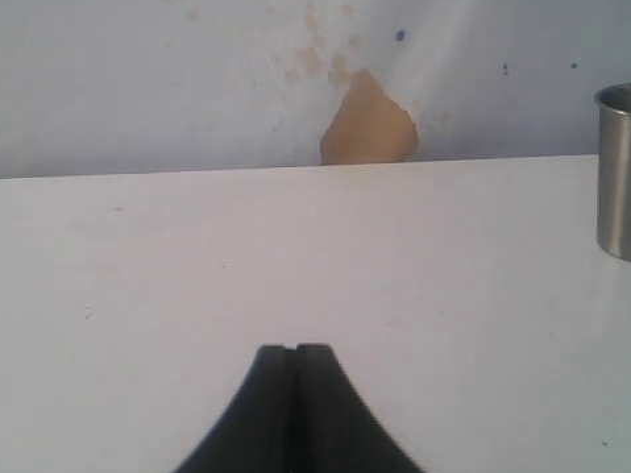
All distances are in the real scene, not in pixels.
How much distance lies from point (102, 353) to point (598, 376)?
1.027 ft

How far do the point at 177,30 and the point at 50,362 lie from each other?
41.0 centimetres

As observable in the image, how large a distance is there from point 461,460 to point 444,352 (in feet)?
0.290

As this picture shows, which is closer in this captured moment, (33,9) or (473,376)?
(473,376)

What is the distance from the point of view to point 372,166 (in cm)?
71.8

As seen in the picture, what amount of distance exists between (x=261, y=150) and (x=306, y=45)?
0.441 feet

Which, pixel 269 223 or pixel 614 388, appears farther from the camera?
pixel 269 223

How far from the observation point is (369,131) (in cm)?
75.1

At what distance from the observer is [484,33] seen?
2.292 feet

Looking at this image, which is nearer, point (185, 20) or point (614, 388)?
point (614, 388)

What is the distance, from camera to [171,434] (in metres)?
0.368

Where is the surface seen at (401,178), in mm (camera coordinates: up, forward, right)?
(61, 684, 90)

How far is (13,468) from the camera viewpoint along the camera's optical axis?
1.148 ft

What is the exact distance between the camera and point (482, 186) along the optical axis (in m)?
0.656

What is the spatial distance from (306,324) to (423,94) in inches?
14.79

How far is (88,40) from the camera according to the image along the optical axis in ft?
2.305

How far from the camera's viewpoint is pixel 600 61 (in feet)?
2.329

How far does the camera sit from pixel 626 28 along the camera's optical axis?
69.3cm

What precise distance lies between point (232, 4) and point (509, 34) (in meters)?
0.298

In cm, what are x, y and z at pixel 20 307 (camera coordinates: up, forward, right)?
(-5.5, 49.3, -22.6)

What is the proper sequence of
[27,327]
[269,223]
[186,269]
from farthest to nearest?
[269,223] > [186,269] > [27,327]

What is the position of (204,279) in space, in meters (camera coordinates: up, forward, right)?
(-0.035, 0.518, -0.089)

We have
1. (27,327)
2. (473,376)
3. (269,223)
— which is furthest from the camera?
(269,223)
